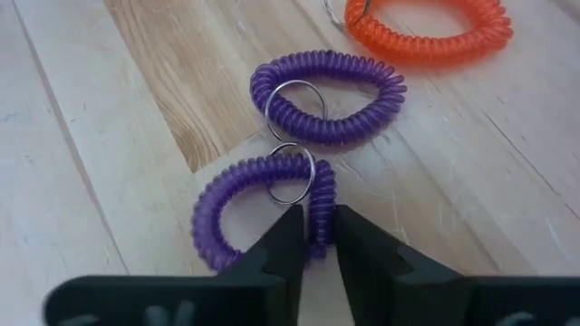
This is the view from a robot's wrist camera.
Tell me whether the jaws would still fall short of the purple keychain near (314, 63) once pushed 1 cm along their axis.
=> yes
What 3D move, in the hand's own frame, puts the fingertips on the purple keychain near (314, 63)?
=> 0.1 cm to the left, 5.2 cm up, 2.6 cm forward
